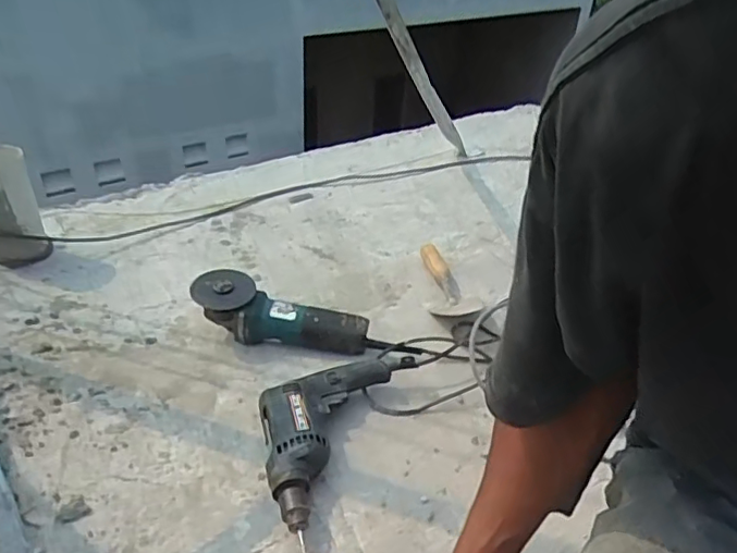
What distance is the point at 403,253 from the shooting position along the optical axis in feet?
4.309

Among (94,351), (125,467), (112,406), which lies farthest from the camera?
(94,351)

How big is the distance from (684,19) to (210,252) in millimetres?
1170

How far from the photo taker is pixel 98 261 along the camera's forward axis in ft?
3.987

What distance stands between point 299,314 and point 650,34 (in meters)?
0.832

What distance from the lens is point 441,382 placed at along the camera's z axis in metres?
0.967

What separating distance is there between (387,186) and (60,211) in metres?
0.742

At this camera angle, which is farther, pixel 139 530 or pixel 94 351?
pixel 94 351

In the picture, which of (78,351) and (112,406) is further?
(78,351)

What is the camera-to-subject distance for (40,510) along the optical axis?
76.5 centimetres

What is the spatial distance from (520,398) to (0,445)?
748 millimetres

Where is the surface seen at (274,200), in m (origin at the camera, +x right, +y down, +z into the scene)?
(-0.219, -0.179, 1.488)

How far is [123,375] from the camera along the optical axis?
96.2 centimetres

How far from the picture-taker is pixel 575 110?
0.759ft

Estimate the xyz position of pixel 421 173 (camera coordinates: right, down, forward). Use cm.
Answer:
(14.5, -27.7, 167.2)

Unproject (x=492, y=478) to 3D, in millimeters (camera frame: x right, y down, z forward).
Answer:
(91, 148, 451)

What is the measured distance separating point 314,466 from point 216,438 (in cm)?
16.9

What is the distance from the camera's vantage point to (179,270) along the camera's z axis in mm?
1216

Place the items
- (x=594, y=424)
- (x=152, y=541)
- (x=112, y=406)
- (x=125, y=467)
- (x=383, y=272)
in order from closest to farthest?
(x=594, y=424) < (x=152, y=541) < (x=125, y=467) < (x=112, y=406) < (x=383, y=272)

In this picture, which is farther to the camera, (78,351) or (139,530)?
(78,351)

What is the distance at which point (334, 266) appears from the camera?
4.071 ft

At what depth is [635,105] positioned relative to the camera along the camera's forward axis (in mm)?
216

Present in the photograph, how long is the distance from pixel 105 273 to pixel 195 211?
0.323 meters
